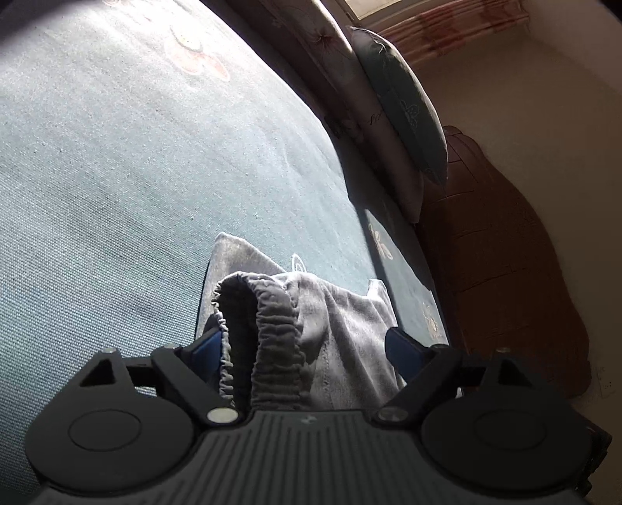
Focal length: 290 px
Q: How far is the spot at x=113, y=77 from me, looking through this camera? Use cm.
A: Somewhere near 15.4 cm.
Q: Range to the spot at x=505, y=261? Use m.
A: Maybe 1.099 m.
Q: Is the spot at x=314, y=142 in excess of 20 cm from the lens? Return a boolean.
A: true
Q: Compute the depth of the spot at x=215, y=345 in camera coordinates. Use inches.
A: Somewhere near 4.9 in.
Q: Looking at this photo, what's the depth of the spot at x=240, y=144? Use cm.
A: Roughly 27.9 cm from the viewpoint.
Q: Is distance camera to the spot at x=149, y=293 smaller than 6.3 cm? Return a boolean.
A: false
